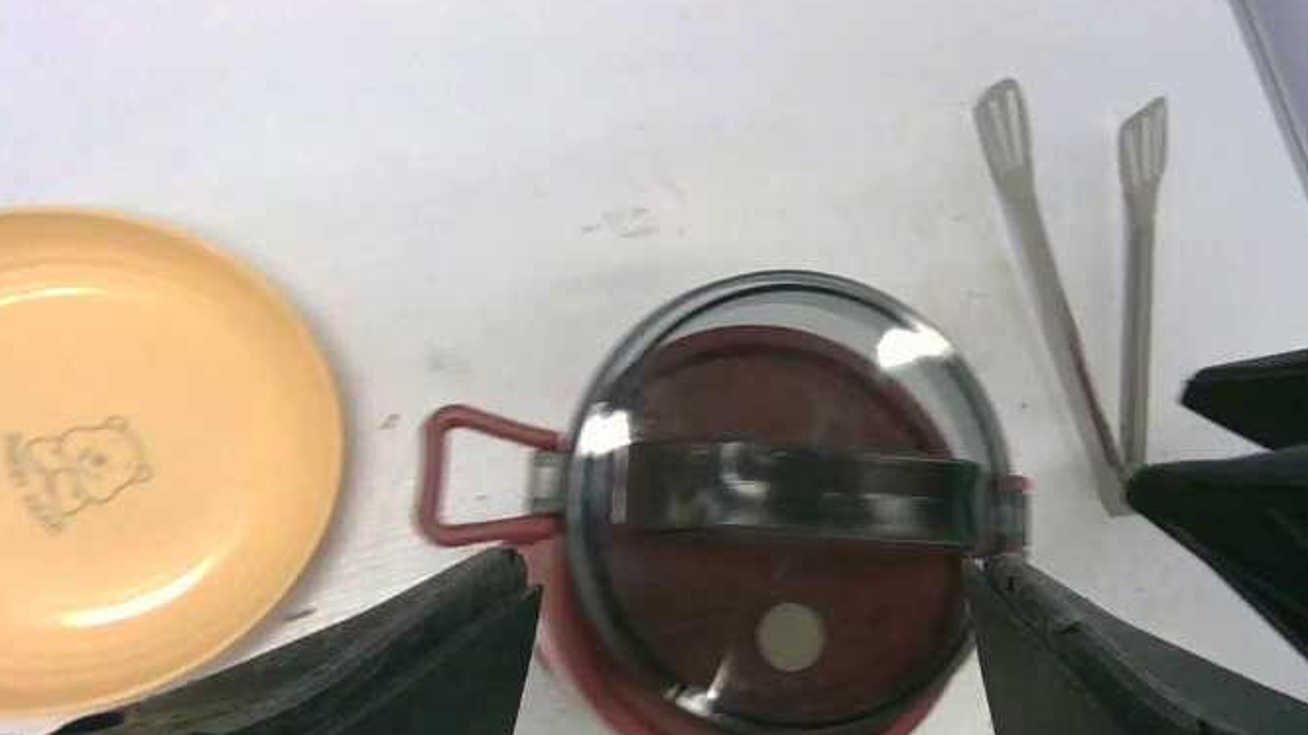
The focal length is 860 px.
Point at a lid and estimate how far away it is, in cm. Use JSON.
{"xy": [788, 489], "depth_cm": 21.8}
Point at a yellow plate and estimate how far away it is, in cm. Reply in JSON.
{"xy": [144, 402], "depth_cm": 35.6}
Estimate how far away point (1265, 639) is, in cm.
54.3
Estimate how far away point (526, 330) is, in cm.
42.1
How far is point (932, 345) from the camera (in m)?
0.277
